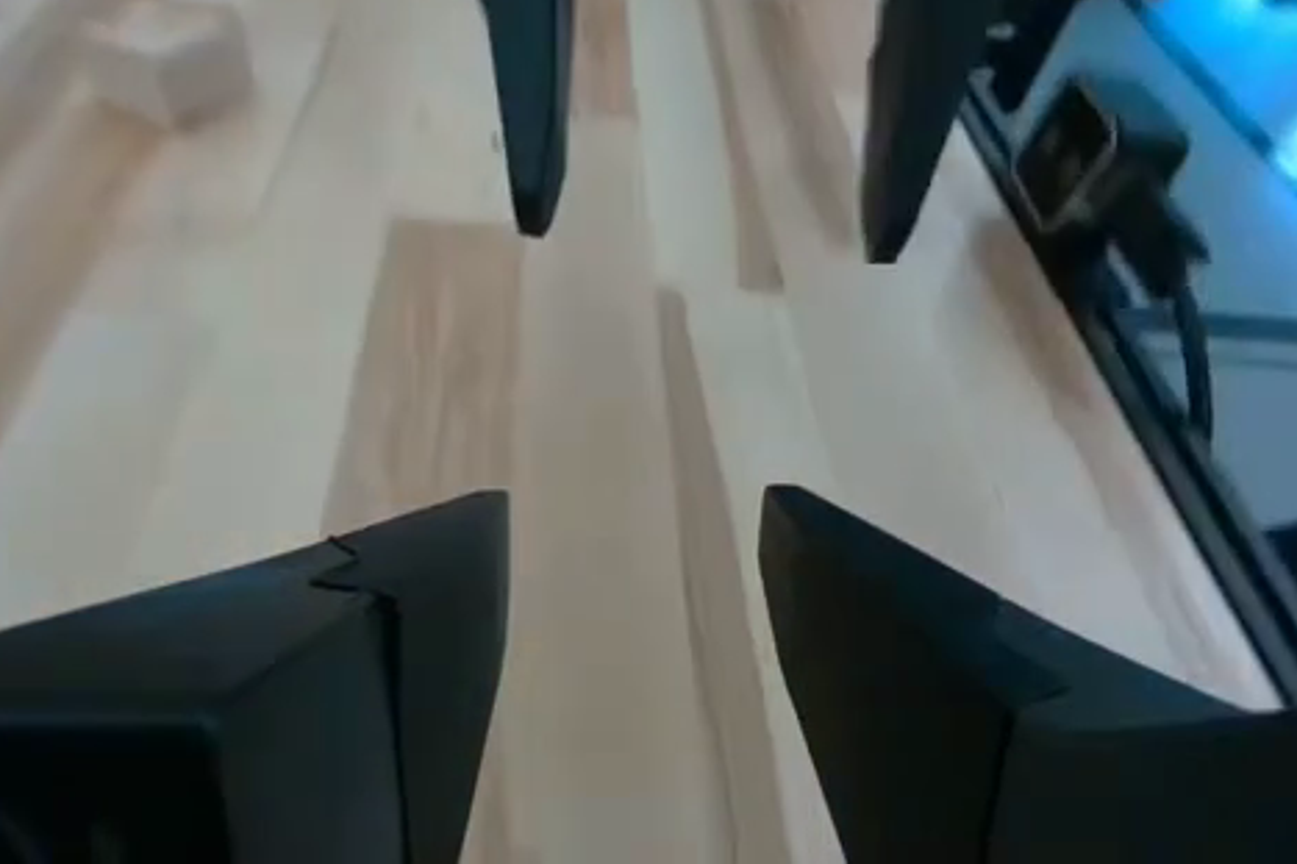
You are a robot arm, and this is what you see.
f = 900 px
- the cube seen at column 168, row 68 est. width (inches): 2.2
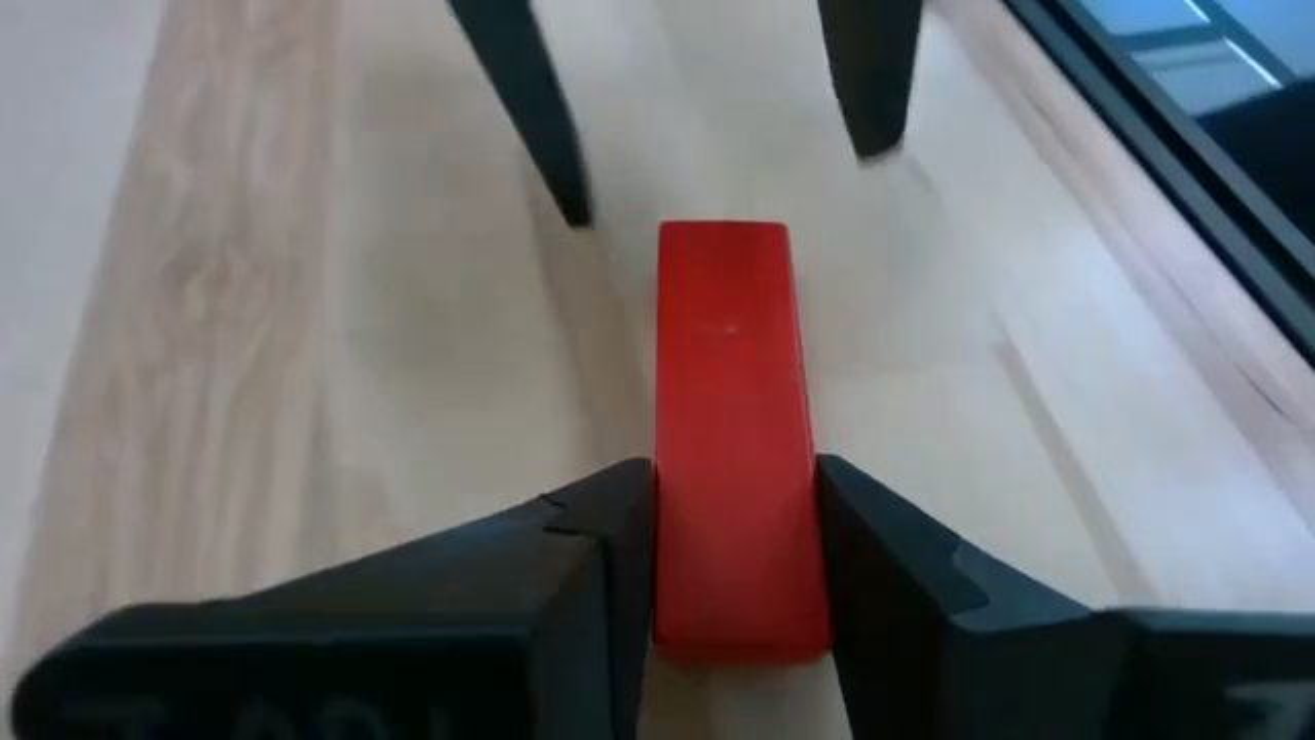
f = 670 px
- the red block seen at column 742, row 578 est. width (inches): 0.9
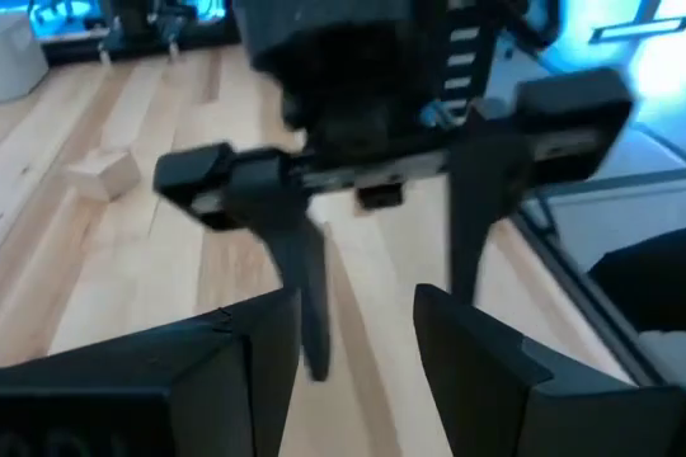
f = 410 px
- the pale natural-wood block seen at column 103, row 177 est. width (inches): 2.2
